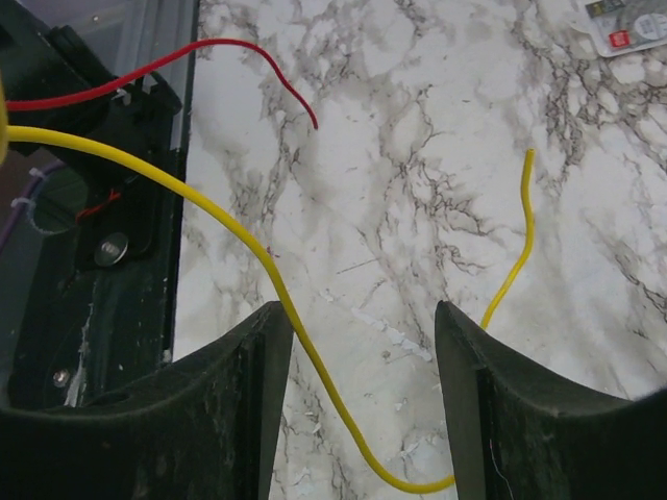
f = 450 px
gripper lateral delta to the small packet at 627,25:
right: 0.198m
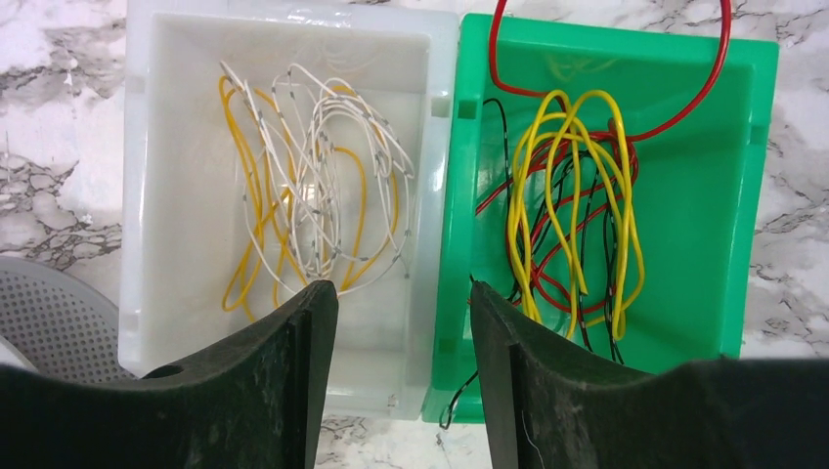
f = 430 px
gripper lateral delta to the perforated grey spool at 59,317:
left: 0.197m
